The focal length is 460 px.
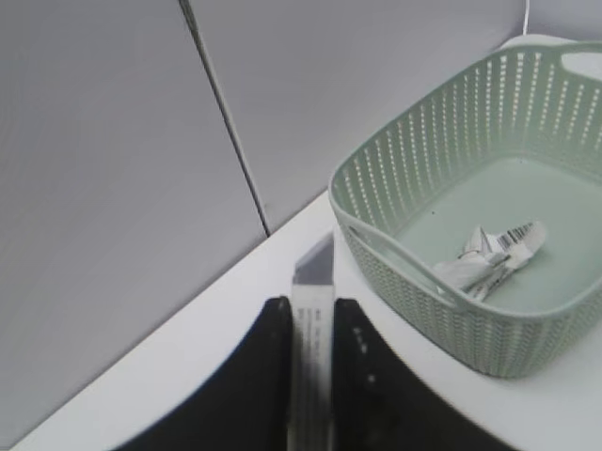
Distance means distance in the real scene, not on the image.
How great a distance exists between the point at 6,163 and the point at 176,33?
11.0 cm

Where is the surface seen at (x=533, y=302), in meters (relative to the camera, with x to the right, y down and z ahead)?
(0.143, 0.057, 0.287)

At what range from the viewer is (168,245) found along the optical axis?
1.039 ft

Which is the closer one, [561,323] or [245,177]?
[561,323]

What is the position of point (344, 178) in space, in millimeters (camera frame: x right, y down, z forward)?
(28, -19, 295)

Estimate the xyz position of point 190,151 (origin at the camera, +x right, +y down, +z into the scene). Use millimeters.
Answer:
(-71, -37, 298)

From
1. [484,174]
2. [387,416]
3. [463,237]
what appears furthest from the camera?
[484,174]

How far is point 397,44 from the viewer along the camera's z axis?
394 mm

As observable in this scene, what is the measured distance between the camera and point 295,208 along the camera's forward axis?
393mm

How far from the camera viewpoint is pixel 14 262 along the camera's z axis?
25.1 centimetres

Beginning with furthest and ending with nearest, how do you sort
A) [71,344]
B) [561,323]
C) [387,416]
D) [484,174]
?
[484,174] → [71,344] → [561,323] → [387,416]

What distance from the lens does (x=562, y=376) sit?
258 millimetres

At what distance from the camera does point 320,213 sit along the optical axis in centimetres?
39.0

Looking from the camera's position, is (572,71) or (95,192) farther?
(572,71)

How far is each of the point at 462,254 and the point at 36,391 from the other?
286 millimetres

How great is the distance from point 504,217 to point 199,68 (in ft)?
0.776

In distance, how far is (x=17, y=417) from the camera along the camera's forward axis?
0.289 metres

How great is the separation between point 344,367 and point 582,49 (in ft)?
1.010

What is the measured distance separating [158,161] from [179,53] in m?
0.065

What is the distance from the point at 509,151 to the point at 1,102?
1.137 ft

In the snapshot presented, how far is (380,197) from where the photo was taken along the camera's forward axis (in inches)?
12.79

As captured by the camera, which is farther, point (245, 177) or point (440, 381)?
point (245, 177)

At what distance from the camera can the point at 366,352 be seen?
89 mm
